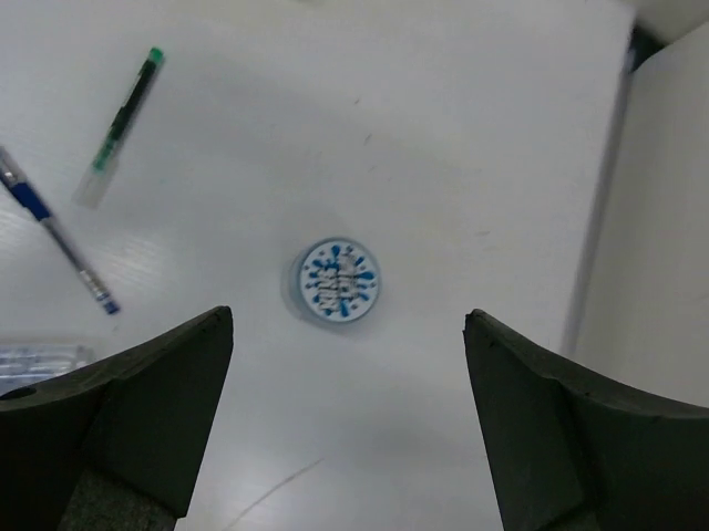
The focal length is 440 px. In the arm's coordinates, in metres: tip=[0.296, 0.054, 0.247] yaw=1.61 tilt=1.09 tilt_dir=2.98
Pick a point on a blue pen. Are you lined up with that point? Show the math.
Blue pen: at (13, 177)
Going straight down, the gripper lands at: (261, 330)
Error right in the image ≈ -0.184 m
Error up in the image ≈ 0.106 m
Image right, in the arm's axes = (cos(yaw), sin(yaw)) = (cos(1.61), sin(1.61)) = (-0.039, 0.999)
Image up, in the arm's axes = (-sin(yaw), cos(yaw)) = (-0.999, -0.039)
Move = error right * image right + error up * image up = -0.184 * (-0.039, 0.999) + 0.106 * (-0.999, -0.039) = (-0.099, -0.188) m
New position = tip + move = (0.296, 0.054) + (-0.099, -0.188) = (0.197, -0.134) m
Distance to move = sqrt((-0.099)^2 + (-0.188)^2) = 0.212 m
Lined up (within 0.02 m)? 0.212 >= 0.02, so no
